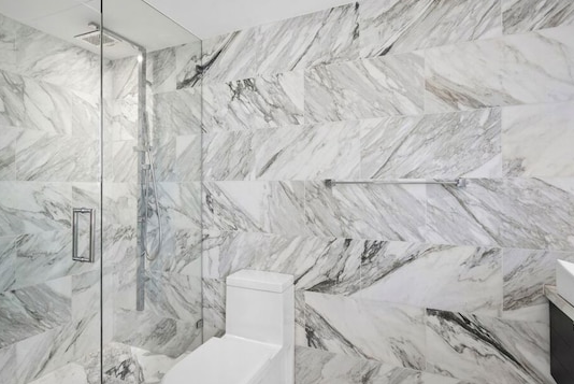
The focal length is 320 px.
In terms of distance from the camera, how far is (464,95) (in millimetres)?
1635

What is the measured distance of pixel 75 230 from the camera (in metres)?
2.18

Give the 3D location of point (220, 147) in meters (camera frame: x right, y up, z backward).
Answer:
(-0.47, 0.31, -2.24)

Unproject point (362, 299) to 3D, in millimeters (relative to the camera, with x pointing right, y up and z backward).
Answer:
(439, -622, -1853)

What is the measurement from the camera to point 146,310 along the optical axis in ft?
6.72

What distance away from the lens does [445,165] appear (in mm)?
1674

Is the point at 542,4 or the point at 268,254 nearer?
the point at 542,4

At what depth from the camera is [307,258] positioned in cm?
199

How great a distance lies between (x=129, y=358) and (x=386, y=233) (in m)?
1.71

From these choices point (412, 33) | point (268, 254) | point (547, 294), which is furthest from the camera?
point (268, 254)

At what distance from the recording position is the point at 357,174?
6.10ft

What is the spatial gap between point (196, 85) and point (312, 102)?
0.90m

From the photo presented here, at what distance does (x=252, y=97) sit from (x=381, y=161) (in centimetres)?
96

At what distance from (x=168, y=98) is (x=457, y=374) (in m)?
2.35

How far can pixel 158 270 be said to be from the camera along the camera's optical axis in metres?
2.11

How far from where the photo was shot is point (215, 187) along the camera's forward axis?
7.45 ft

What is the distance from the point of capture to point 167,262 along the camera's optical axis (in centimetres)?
214

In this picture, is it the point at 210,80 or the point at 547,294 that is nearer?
the point at 547,294

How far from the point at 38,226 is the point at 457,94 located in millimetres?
2714

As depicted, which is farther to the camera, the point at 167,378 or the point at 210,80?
the point at 210,80

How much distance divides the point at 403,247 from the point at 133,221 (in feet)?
5.41

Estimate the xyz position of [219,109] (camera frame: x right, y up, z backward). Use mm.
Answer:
(-478, 590, -2248)

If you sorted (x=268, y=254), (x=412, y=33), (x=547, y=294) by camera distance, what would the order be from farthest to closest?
(x=268, y=254), (x=412, y=33), (x=547, y=294)
